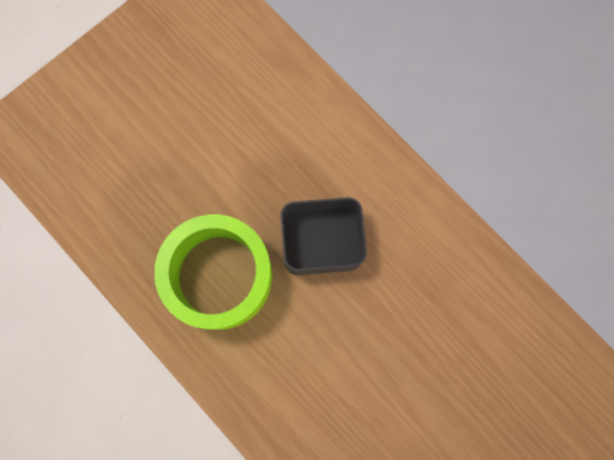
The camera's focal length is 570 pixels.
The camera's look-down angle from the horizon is 79°.
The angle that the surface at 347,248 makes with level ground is 0°.
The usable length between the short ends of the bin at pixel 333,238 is 7.1 cm.
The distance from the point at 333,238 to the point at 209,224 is 12.3 cm.
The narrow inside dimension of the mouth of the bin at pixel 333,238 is 6.0 cm.
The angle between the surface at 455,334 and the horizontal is 0°.
